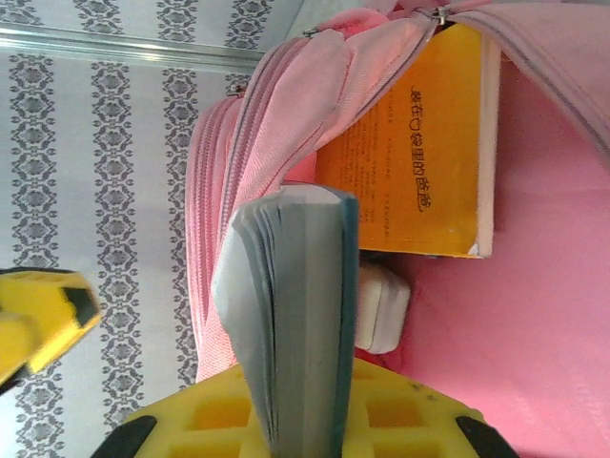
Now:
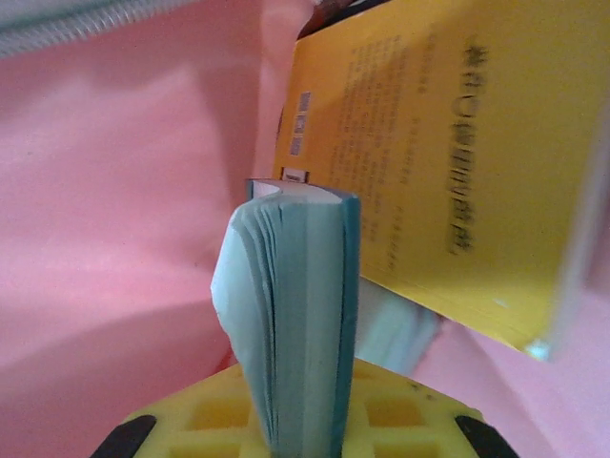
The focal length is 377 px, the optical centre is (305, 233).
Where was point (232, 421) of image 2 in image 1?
on the gripper
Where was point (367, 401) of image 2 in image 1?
on the gripper
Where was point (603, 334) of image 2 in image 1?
[509, 292]
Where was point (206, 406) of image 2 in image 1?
on the gripper
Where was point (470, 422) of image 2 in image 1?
on the gripper
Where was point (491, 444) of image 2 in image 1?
on the gripper
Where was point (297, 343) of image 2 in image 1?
moved
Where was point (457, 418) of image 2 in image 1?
on the gripper
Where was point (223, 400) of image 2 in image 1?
on the gripper
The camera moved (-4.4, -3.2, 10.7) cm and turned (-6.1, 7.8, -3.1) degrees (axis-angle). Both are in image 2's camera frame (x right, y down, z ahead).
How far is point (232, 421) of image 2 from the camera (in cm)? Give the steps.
Match in image 1: it moves with the camera, so can't triangulate
Depth by eye ≈ 7.0 cm
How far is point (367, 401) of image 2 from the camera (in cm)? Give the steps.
Match in image 1: it moves with the camera, so can't triangulate
Depth by eye ≈ 6.9 cm
